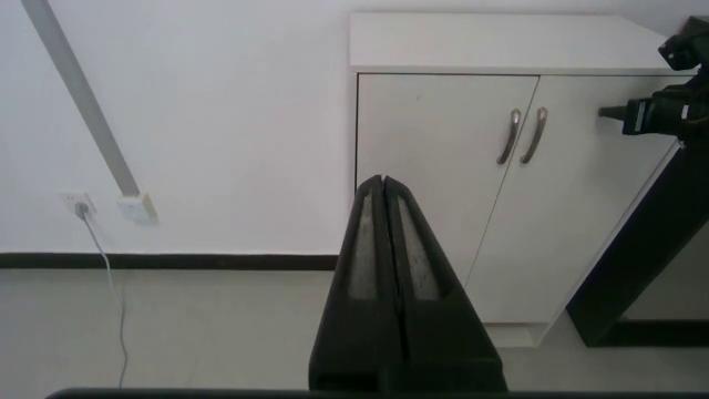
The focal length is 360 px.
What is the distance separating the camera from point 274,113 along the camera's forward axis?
79.0 cm

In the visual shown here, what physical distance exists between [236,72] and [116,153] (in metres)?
0.370

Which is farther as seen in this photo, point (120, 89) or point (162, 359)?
point (162, 359)

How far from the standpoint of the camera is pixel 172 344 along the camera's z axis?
96.5cm

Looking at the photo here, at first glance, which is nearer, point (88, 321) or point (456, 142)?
point (456, 142)

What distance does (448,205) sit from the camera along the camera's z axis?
23.94 inches

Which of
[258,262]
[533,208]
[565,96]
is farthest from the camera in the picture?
[258,262]

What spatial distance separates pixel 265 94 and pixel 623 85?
2.026ft

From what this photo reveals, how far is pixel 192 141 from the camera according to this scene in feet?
2.730

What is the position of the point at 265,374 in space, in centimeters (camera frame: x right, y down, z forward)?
(-22.6, 43.4, 91.2)

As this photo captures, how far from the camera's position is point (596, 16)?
66.9 centimetres

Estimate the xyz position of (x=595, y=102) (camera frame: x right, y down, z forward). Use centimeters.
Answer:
(33.0, -13.7, 49.4)

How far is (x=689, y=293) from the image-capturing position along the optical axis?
0.832 meters

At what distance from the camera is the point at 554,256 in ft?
2.342

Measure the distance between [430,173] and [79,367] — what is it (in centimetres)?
101.4

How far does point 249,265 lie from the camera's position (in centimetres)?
111.8

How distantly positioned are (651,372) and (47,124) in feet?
5.248

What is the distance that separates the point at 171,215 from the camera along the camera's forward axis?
99.1cm

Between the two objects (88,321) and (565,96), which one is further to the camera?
(88,321)

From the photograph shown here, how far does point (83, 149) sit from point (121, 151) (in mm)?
89

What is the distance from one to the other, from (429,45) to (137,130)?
0.670 metres

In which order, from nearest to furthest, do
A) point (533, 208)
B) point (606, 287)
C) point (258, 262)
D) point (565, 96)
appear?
point (565, 96)
point (533, 208)
point (606, 287)
point (258, 262)

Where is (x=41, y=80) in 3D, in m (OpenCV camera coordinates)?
(-0.639, -0.249, 0.734)
